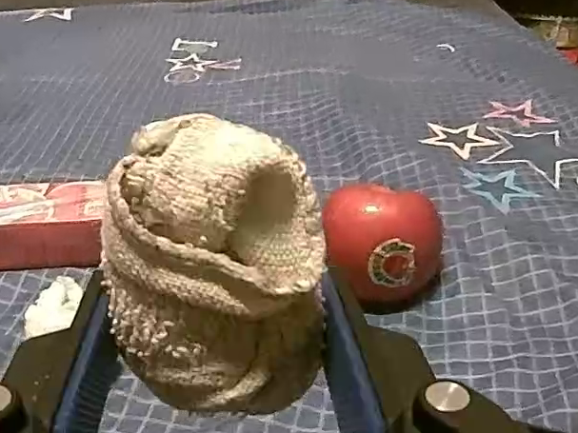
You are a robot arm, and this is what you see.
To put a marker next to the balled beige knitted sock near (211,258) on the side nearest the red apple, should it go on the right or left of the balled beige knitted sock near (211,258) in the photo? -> Right
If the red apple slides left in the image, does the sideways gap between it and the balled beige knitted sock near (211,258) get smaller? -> Yes
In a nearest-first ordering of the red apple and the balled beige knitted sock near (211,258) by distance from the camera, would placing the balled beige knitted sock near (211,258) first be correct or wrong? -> Correct
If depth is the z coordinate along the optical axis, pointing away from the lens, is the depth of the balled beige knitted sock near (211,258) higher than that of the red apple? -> No
